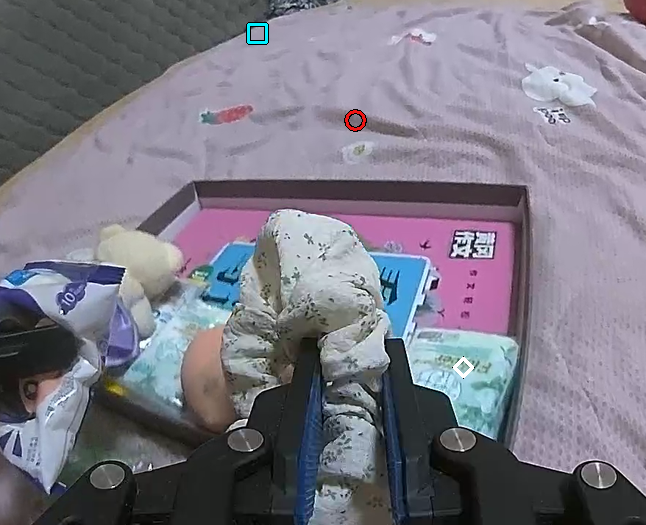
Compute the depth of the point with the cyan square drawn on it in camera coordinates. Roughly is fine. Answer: roughly 87 centimeters
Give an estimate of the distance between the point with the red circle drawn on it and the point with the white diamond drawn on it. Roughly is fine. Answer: roughly 35 centimeters
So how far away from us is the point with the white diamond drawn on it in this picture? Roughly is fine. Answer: roughly 19 centimeters
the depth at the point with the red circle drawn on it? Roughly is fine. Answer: roughly 48 centimeters
